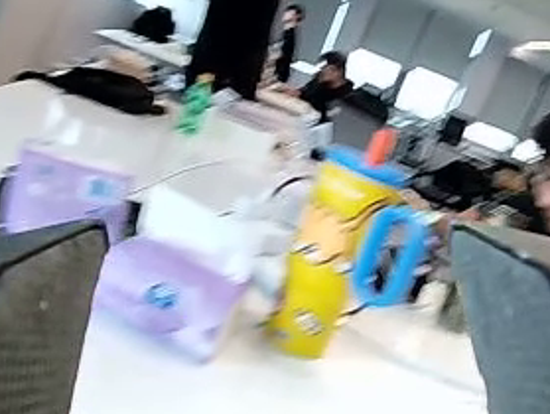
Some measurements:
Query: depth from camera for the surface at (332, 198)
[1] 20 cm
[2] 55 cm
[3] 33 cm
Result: 2
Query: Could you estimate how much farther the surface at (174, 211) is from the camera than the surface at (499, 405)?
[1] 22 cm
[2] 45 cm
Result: 2
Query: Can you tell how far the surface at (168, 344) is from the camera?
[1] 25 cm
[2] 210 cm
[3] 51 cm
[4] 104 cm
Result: 3
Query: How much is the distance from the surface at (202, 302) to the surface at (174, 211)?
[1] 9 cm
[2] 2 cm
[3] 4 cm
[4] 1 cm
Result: 1
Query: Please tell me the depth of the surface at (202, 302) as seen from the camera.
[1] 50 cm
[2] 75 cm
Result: 1
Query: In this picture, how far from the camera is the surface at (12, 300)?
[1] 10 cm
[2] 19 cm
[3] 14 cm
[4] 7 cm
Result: 4
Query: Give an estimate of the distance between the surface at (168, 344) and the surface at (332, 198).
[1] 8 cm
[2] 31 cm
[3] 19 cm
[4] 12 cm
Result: 3
